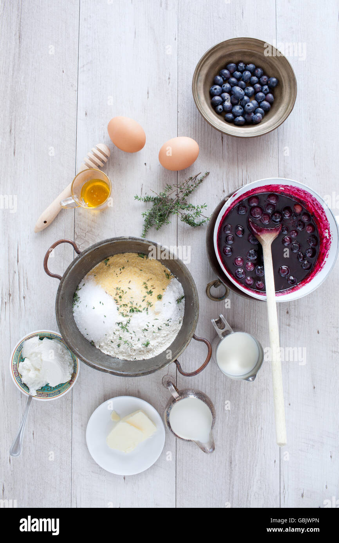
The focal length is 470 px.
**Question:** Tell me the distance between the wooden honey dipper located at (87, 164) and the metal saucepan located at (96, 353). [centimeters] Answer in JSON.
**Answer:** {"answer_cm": 27.0}

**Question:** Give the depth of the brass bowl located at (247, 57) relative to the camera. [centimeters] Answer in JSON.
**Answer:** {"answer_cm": 67.2}

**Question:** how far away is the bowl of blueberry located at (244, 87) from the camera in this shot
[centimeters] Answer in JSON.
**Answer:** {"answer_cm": 66.6}

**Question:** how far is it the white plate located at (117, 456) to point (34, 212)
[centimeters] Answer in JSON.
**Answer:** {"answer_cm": 38.3}

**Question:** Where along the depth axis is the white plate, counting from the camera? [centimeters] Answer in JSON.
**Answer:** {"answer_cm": 68.5}

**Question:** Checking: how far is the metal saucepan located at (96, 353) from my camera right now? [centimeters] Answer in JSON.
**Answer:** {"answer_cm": 62.6}

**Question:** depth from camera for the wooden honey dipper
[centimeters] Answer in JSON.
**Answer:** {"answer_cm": 67.3}

